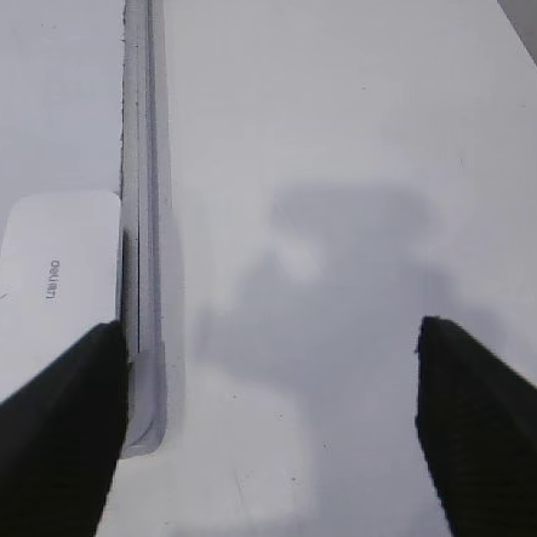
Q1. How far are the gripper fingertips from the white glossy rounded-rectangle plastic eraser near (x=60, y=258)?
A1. Approx. 8.6 inches.

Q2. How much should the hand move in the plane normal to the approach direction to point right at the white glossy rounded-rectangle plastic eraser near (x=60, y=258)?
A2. 4.2 inches to the left and 2.6 inches down.

